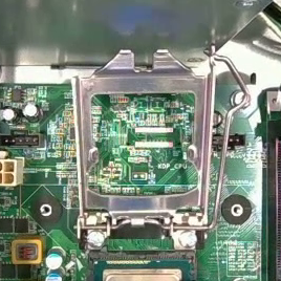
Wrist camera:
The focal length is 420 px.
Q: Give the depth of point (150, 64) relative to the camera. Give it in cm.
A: about 16.5 cm
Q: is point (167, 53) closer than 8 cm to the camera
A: no
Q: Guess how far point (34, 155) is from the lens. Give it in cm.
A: about 16.2 cm
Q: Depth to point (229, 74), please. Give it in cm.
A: about 17.7 cm
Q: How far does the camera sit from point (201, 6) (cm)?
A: about 10.1 cm
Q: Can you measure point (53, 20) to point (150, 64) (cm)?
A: about 6.1 cm
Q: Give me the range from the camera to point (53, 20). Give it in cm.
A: about 11.1 cm
